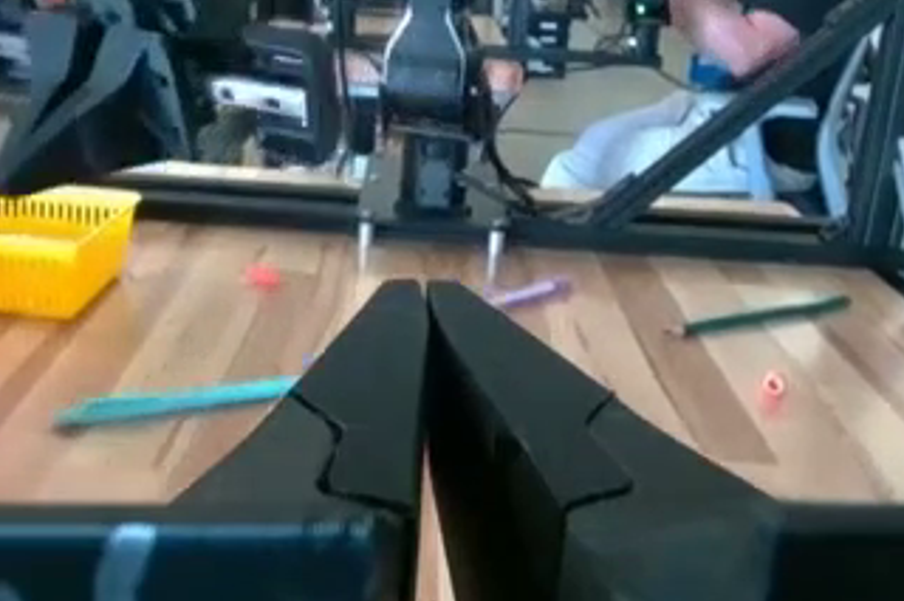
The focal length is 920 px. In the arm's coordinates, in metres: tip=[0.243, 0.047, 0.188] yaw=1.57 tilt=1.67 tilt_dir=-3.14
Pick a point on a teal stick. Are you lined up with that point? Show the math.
Teal stick: pixel (111, 410)
Spot straight below the gripper: below the image
Error right in the image ≈ -0.129 m
Error up in the image ≈ 0.334 m
Image right, in the arm's axes = (cos(yaw), sin(yaw)) = (cos(1.57), sin(1.57)) = (0.001, 1.000)
Image up, in the arm's axes = (-sin(yaw), cos(yaw)) = (-1.000, 0.001)
Move = error right × image right + error up × image up = -0.129 × (0.001, 1.000) + 0.334 × (-1.000, 0.001) = (-0.334, -0.129) m
Goal = tip + move = (0.243, 0.047) + (-0.334, -0.129) = (-0.091, -0.082) m
Distance to move = √((-0.334)² + (-0.129)²) = 0.358 m
Lined up (within 0.02 m)? 0.358 ≥ 0.02, so no
